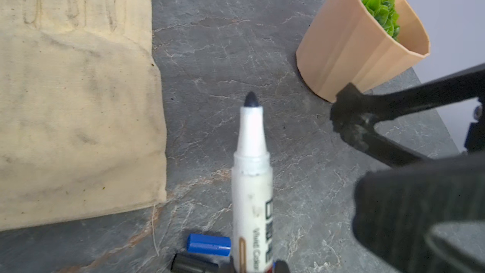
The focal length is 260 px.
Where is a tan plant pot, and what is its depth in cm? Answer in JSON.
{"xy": [348, 50], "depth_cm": 29.8}
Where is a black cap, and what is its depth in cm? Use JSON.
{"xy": [187, 266], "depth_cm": 19.0}
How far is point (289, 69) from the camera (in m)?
0.369
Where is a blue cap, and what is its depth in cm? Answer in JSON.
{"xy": [213, 245], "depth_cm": 20.5}
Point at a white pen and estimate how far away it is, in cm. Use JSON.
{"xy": [251, 170], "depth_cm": 7.8}
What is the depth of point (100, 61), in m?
0.226
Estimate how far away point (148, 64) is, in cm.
24.7
